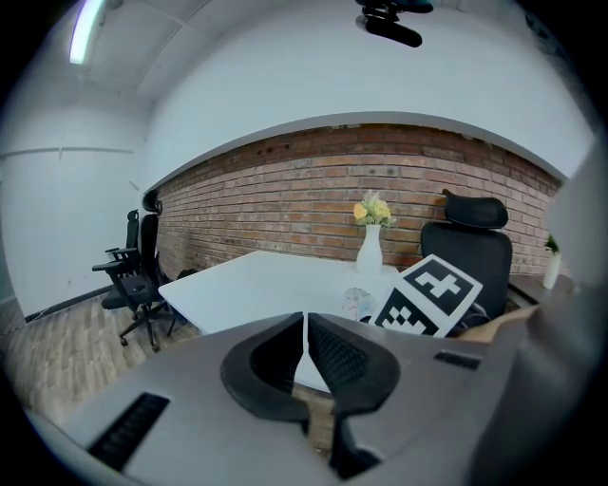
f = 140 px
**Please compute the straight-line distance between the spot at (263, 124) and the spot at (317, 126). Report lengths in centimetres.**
27.6

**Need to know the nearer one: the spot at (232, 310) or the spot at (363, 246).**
spot at (232, 310)

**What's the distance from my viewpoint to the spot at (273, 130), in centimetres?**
62.5

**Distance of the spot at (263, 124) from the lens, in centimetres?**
59.9

